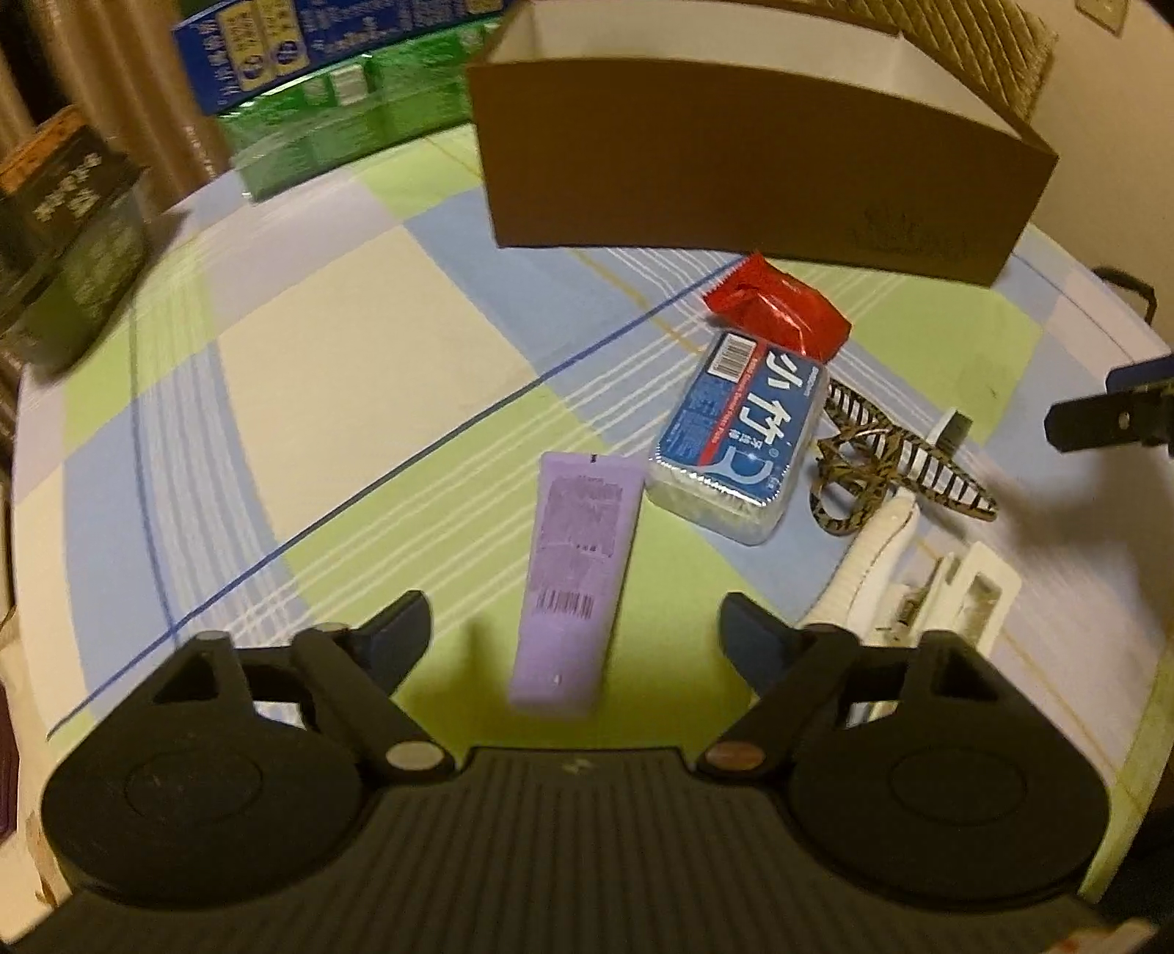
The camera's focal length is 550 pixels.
Q: If this photo were printed on clear film and viewed from the back, would the purple tube be on the right or left of the red packet at [778, 309]?
A: right
Q: If the camera rolled a half turn around its lens axis, which side of the image would the red packet at [778, 309] be on, left or right?
A: left
Q: Would the leopard-print hair clip survive a crop that discards the left half of the image?
A: yes
Q: If the leopard-print hair clip were knocked straight sideways toward the closer of the photo's left and right edges, which edge would it head for, left or right?
A: right
